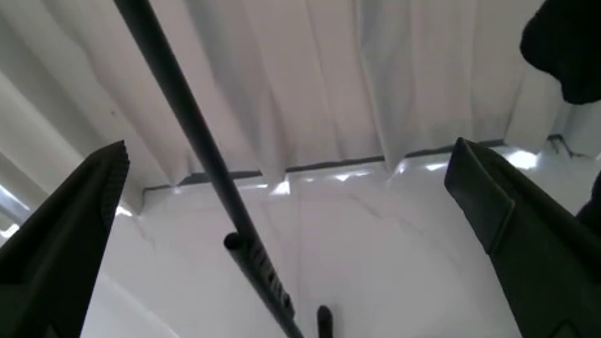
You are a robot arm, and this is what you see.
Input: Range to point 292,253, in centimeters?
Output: Roughly 131.4 cm from the viewpoint.
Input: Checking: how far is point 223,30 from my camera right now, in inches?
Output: 42.2 in or so.
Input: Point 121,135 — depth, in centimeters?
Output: It's about 133.0 cm away.
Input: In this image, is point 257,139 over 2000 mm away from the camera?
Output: No.
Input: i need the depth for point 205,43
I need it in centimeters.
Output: 105.5 cm from the camera.
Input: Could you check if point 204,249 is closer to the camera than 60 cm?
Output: No.
